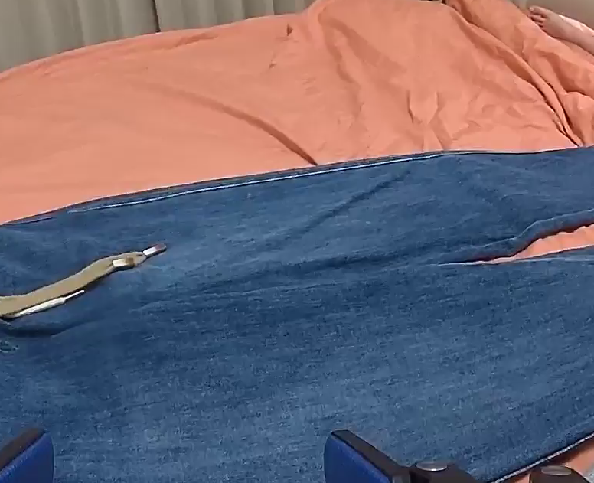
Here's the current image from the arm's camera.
Q1. what's the gap in depth from the surface at (x=276, y=210) to the surface at (x=276, y=90)
[1] 54.6 inches
[2] 30.4 inches
[3] 9.5 inches
[4] 17.0 inches
A1. [3]

Q2. Work out which of the surface at (x=499, y=168) and the surface at (x=523, y=23) is closer to the camera.
[1] the surface at (x=499, y=168)
[2] the surface at (x=523, y=23)
A2. [1]

Q3. Depth reading at the surface at (x=21, y=314)?
[1] 13.0 inches
[2] 31.1 inches
[3] 48.3 inches
[4] 20.1 inches
A3. [4]

